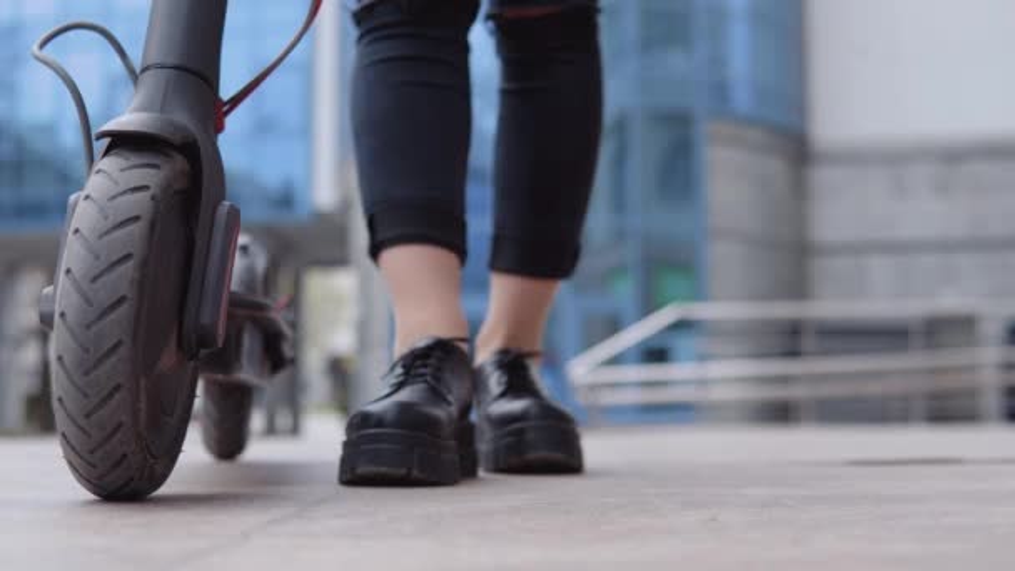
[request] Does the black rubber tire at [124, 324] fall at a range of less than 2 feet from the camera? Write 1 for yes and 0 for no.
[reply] 0
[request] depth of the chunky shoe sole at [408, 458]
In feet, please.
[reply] Approximately 4.3 feet
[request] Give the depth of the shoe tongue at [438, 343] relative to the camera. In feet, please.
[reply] Approximately 4.7 feet
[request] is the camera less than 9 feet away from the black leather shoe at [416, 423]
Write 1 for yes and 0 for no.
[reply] 1
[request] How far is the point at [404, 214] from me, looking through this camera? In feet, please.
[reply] Approximately 4.7 feet
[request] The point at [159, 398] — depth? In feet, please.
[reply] Approximately 3.8 feet
